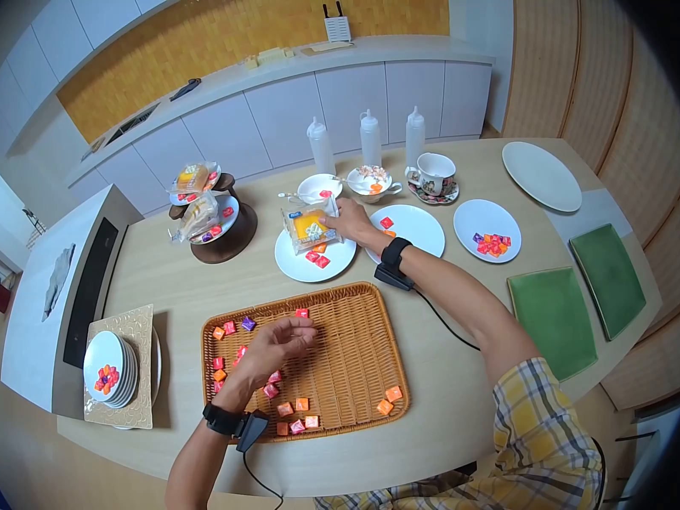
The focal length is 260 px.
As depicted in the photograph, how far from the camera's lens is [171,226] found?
72.2 cm

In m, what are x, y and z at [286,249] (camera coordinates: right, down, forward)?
(-0.114, -0.013, 0.556)

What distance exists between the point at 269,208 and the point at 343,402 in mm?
508

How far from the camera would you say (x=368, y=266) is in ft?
1.73

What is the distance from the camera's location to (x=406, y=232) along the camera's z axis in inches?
21.20

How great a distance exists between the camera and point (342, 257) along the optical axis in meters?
0.53

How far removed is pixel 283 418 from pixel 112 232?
813 mm

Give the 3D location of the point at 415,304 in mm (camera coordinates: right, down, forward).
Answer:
(134, 85, 444)

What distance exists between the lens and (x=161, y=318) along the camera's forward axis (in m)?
0.51

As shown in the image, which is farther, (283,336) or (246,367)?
(283,336)

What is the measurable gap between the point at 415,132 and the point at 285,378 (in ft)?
2.00

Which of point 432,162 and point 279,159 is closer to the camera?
point 432,162

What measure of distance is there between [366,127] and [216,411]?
0.63 metres

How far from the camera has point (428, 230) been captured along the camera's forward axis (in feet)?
1.75

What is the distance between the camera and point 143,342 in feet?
1.46

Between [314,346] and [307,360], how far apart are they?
0.03 meters

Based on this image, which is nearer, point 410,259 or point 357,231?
point 410,259

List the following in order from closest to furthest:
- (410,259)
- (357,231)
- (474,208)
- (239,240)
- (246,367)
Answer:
(246,367)
(410,259)
(357,231)
(474,208)
(239,240)

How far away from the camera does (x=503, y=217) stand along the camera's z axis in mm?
529

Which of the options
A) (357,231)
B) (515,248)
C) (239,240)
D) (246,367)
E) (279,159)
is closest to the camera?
(246,367)

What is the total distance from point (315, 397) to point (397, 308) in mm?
213

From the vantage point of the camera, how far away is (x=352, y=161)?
718 millimetres

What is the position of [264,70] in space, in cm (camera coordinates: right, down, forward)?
(-45.3, -121.2, 134.4)
